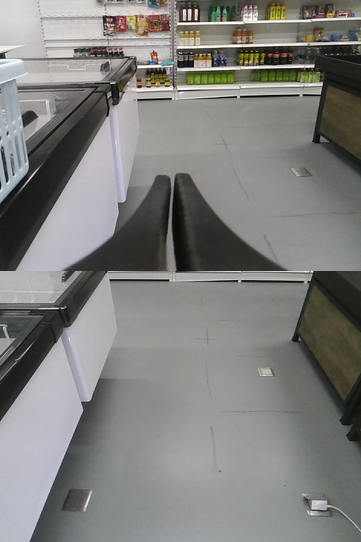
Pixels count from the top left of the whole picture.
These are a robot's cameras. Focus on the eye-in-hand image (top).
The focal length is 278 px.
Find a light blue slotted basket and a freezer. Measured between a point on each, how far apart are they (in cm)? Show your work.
Light blue slotted basket: at (11, 130), depth ~ 34.0 cm
Freezer: at (62, 121), depth ~ 63.3 cm
Offset in the image plane ~ 5.5 cm
Depth offset = 63.3 - 34.0 = 29.3 cm
Straight-line distance = sqrt(offset in the image plane**2 + depth offset**2) = sqrt(5.5**2 + 29.3**2) = 29.8 cm
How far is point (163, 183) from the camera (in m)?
0.105
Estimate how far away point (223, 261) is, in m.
0.062
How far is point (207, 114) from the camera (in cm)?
337.8
